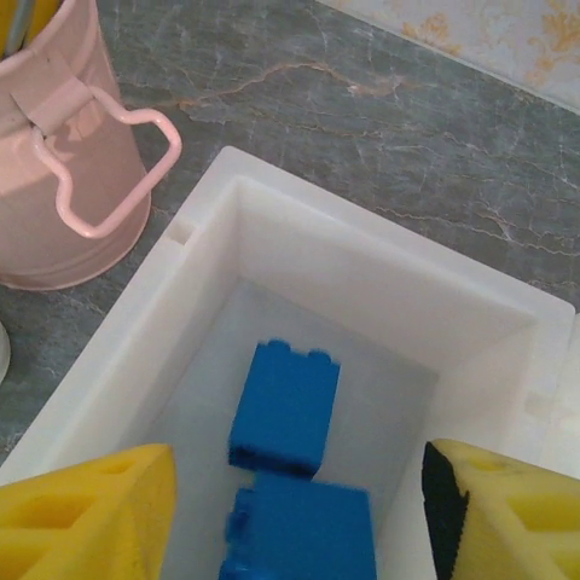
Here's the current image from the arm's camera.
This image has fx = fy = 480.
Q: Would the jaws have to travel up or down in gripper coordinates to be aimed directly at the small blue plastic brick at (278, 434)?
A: Down
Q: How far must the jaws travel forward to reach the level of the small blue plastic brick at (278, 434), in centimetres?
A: Approx. 5.6cm
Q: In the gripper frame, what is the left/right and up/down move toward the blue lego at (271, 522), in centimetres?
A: Left 0.7cm, down 5.3cm
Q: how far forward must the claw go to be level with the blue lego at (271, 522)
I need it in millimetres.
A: Approx. 29mm
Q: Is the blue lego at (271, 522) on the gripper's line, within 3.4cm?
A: No
